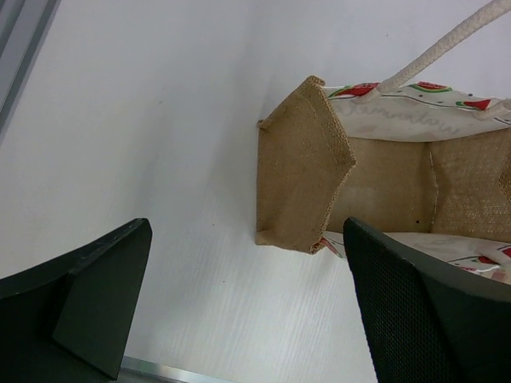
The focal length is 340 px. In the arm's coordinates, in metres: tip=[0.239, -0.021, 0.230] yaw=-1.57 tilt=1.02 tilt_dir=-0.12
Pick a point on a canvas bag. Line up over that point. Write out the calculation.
Canvas bag: pixel (409, 159)
Going straight down, the gripper lands at: (208, 228)
Offset right in the image ~ 0.240 m
Offset up in the image ~ 0.083 m
Image right, in the arm's axes = (cos(yaw), sin(yaw)) = (cos(-1.57), sin(-1.57)) = (0.001, -1.000)
Image up, in the arm's axes = (-sin(yaw), cos(yaw)) = (1.000, 0.001)
Move = offset right * image right + offset up * image up = 0.240 * (0.001, -1.000) + 0.083 * (1.000, 0.001) = (0.083, -0.240) m
Goal = tip + move = (0.239, -0.021) + (0.083, -0.240) = (0.322, -0.261) m
Length of the move = sqrt(0.083**2 + (-0.240)**2) = 0.254 m
Lined up before the move (within 0.02 m)? 0.254 >= 0.02, so no
